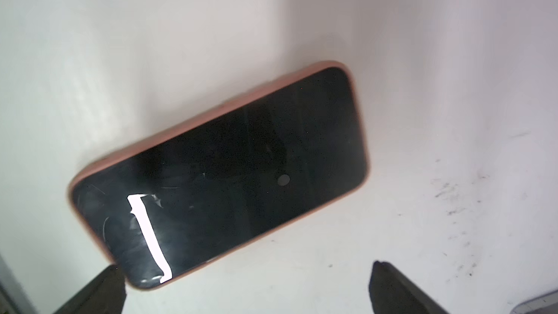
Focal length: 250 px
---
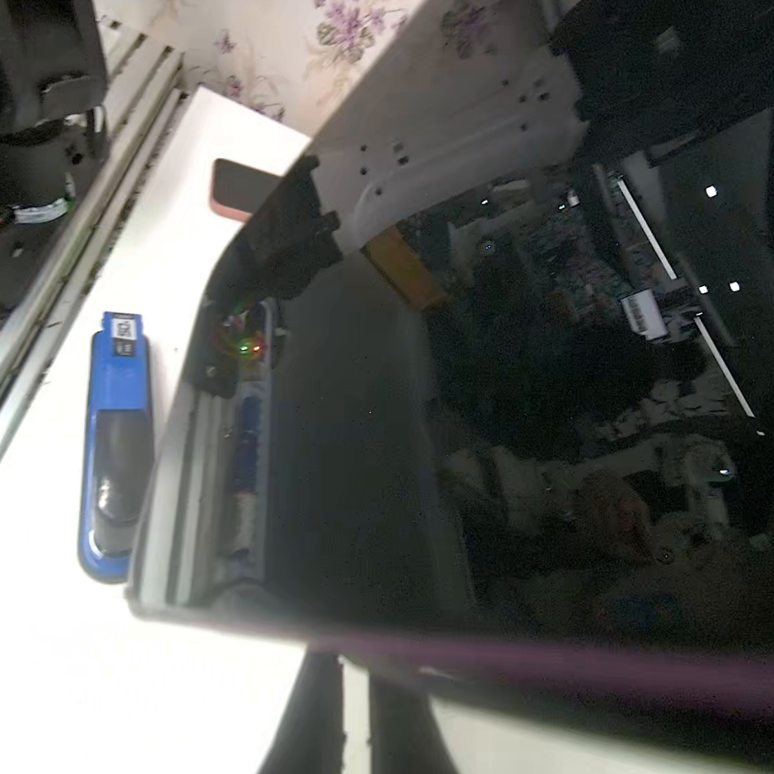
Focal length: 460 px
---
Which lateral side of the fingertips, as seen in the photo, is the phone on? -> Left
